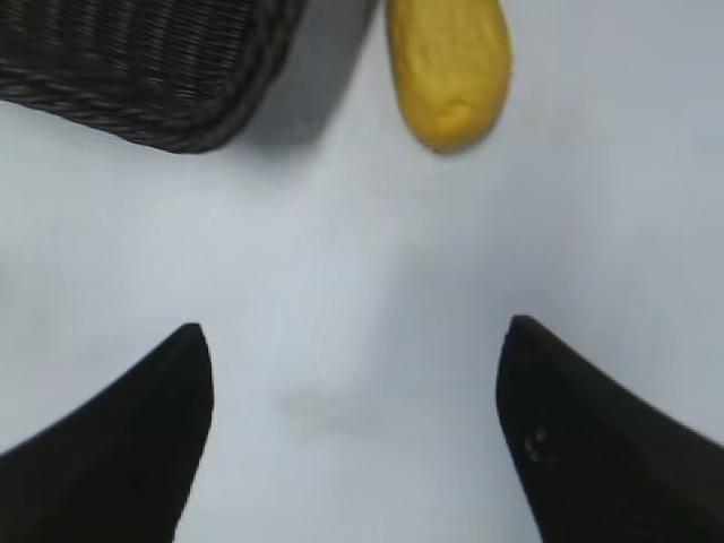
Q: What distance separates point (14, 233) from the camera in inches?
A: 14.5 inches
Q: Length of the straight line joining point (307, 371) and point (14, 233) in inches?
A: 8.4 inches
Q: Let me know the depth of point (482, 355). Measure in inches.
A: 14.1 inches
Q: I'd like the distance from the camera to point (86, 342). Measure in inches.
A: 14.7 inches
